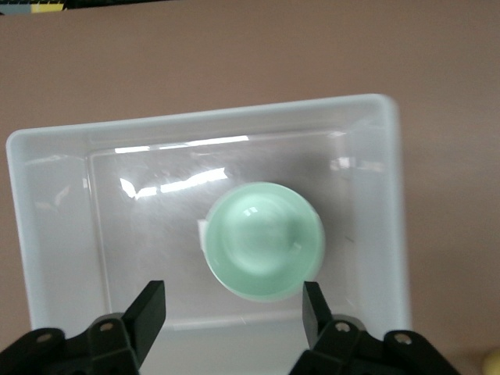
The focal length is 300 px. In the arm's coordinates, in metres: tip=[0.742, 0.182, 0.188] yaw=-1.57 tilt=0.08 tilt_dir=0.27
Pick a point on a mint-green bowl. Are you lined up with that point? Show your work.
Mint-green bowl: at (264, 234)
Spot straight below the gripper: (247, 241)
Error right in the picture ~ 0.020 m
Error up in the picture ~ 0.008 m
Picture right, in the arm's axes = (cos(yaw), sin(yaw)) = (cos(-1.57), sin(-1.57)) = (0.001, -1.000)
Picture up, in the arm's axes = (-sin(yaw), cos(yaw)) = (1.000, 0.001)
Move = error right * picture right + error up * picture up = 0.020 * (0.001, -1.000) + 0.008 * (1.000, 0.001) = (0.008, -0.020) m
Goal = tip + move = (0.742, 0.182) + (0.008, -0.020) = (0.750, 0.162) m
Distance to move = sqrt(0.008**2 + (-0.020)**2) = 0.022 m
Lined up (within 0.02 m)? 0.022 >= 0.02, so no
